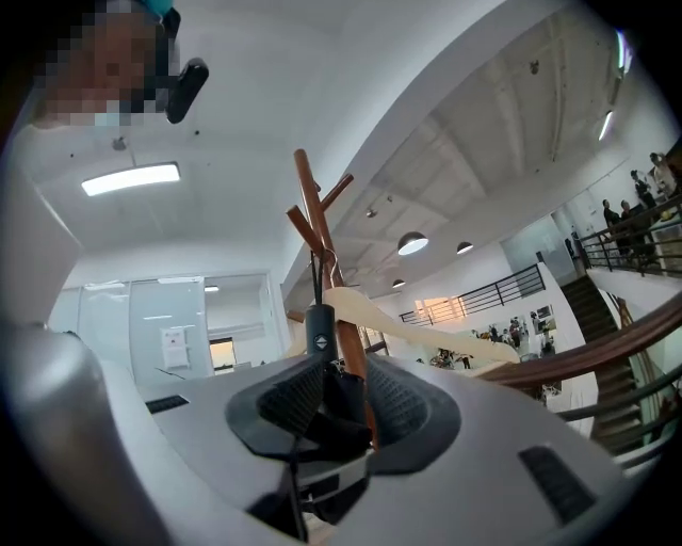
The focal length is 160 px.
Any pole in view? Yes.
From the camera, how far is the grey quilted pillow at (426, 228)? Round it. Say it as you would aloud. Grey quilted pillow not found.
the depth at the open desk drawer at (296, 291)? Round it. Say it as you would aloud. Open desk drawer not found.
